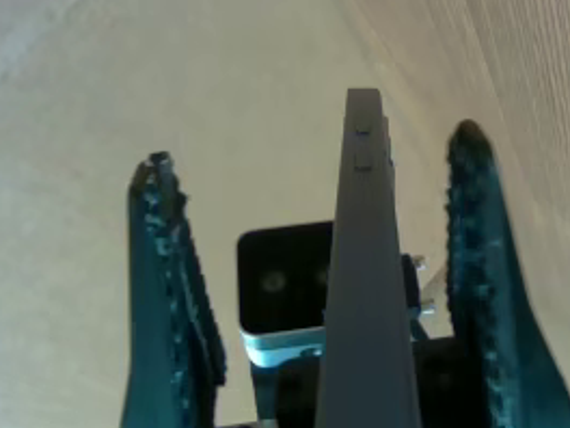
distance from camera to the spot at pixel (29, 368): 0.600 m
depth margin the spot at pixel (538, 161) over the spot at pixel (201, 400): 0.379 m
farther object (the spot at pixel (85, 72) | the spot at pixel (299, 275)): The spot at pixel (85, 72)
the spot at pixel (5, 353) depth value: 0.578 m
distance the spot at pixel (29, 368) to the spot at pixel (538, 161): 0.446 m
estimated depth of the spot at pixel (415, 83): 0.602 m
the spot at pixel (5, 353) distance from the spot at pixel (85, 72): 0.237 m
